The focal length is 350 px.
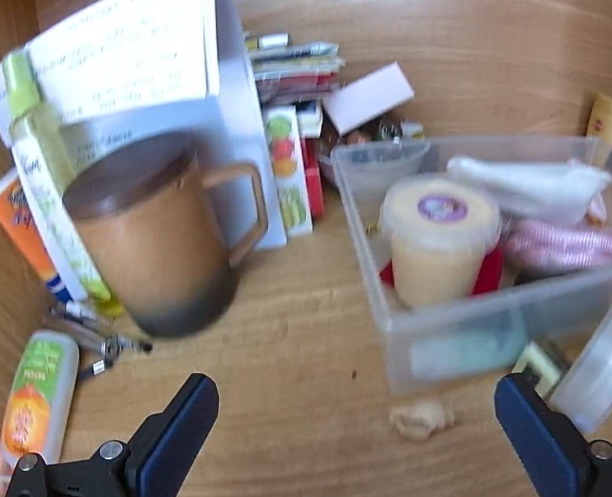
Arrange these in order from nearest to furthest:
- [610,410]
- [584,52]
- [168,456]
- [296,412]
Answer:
[168,456] → [610,410] → [296,412] → [584,52]

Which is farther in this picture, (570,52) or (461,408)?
(570,52)

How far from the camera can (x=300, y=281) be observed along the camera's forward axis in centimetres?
25.0

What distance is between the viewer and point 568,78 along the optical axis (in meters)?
0.30

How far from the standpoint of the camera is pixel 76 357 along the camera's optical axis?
0.21 meters

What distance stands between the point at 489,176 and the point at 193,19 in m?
0.18

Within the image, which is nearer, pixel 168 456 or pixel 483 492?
pixel 168 456

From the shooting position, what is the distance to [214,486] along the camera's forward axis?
0.14 meters

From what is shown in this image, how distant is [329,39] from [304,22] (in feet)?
0.10

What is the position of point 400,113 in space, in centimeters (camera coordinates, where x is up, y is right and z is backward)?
(14.5, 9.5, -34.0)

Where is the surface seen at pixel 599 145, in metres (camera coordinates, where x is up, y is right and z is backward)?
(0.106, 0.264, -0.224)

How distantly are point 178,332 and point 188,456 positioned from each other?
0.14 meters

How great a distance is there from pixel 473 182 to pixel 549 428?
0.16m

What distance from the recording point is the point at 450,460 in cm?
13.4

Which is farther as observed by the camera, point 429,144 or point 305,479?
point 429,144

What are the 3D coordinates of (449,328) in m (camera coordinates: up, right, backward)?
(-0.031, 0.057, -0.126)

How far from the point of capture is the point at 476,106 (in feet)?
1.09

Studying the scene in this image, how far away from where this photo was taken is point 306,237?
0.949 ft

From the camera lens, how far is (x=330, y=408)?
6.69 inches

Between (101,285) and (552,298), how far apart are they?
0.930ft

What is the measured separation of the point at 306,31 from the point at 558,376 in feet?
1.11

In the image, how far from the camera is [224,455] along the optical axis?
0.515 ft

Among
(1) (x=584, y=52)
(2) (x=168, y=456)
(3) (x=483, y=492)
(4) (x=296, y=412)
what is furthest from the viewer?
(1) (x=584, y=52)
